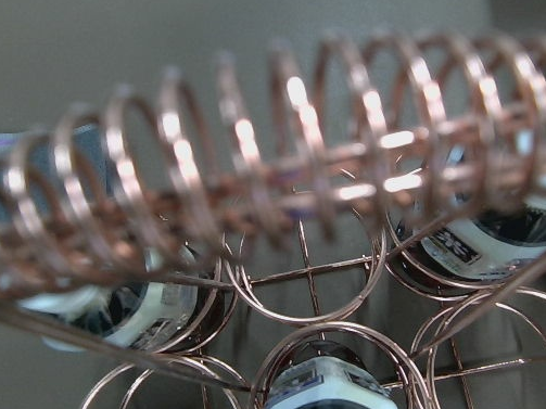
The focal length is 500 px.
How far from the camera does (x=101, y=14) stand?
1.462ft

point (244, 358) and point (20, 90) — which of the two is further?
point (20, 90)

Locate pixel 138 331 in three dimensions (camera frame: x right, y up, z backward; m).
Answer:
(-0.055, -0.052, -0.209)

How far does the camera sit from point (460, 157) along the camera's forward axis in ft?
0.674

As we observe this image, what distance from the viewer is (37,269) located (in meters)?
0.110

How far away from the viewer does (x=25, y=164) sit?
11.9 centimetres

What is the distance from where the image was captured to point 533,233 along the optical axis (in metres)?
0.190

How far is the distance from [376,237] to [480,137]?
249mm

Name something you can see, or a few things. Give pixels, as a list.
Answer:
- copper wire rack (268, 168)

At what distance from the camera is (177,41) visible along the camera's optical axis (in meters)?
0.431

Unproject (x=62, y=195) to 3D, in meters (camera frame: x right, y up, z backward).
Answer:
(-0.044, 0.002, -0.106)

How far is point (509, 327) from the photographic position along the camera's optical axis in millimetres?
342

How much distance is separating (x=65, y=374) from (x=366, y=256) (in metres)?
0.232

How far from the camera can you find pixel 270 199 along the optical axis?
0.101 meters

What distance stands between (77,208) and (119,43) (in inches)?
14.54

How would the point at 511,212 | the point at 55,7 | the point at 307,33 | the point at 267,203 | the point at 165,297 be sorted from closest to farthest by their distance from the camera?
the point at 267,203
the point at 511,212
the point at 165,297
the point at 307,33
the point at 55,7

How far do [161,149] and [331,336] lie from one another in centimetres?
19.7

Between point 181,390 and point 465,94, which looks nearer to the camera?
point 181,390
